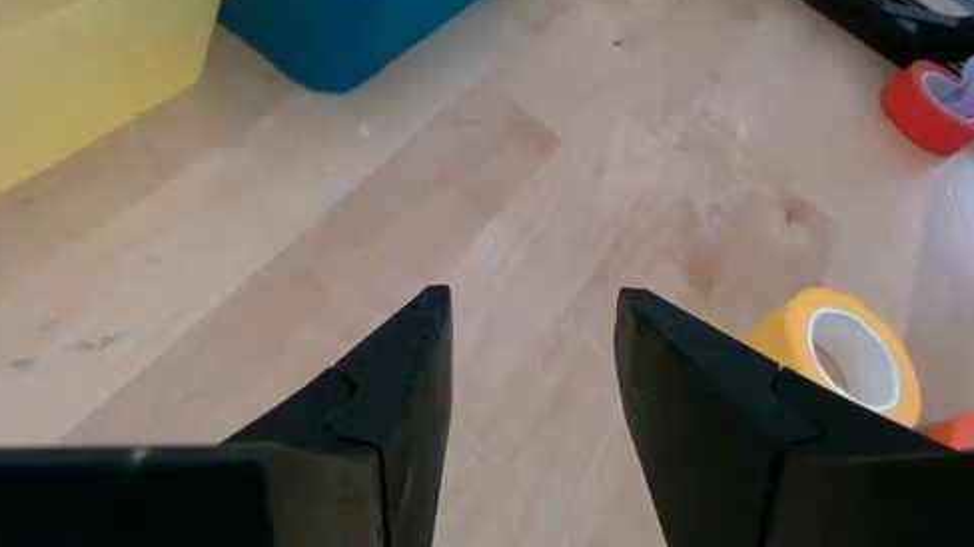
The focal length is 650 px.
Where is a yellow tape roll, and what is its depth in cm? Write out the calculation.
Location: (827, 324)
Edges: (778, 310), (916, 381)
Apparent size = √((916 - 778)² + (381 - 310)²) = 155 px
Physical size ≈ 6.1 cm
Depth = focal length · physical size / apparent size = 650 · 6.1 / 155 = 25.6 cm
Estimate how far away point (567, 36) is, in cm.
35.3
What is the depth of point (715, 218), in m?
0.309
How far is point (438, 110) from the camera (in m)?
0.289
